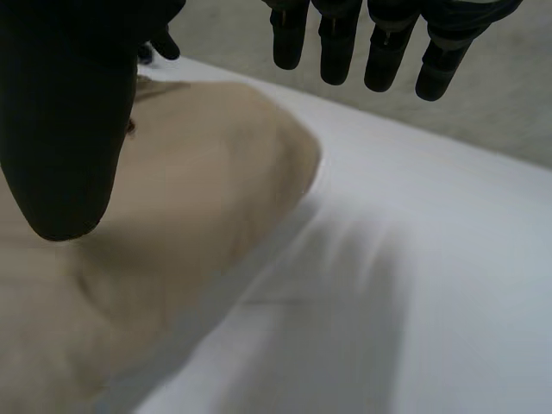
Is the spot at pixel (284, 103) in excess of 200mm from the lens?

yep

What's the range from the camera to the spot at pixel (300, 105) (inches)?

22.7in

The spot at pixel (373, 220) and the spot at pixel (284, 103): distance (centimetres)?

34.9cm

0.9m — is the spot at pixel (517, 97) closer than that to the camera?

yep

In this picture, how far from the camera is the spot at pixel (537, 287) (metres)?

0.242m

